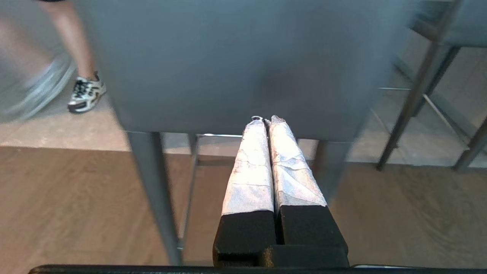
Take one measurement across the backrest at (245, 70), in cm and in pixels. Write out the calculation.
True size ≈ 35.2 cm
Edge pixels: (101, 70), (387, 70)
Size in the image = 387 - 101 = 286 px
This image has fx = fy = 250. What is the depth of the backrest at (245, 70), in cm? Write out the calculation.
Distance = focal length * true size / size in the image = 250 * 35.2 / 286 = 30.8 cm
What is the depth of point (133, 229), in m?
0.826
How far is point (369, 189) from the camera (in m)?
0.978
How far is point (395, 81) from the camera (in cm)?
165.6
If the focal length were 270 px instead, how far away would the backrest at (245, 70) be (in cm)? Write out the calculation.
Distance = focal length * true size / size in the image = 270 * 35.2 / 286 = 33.2 cm
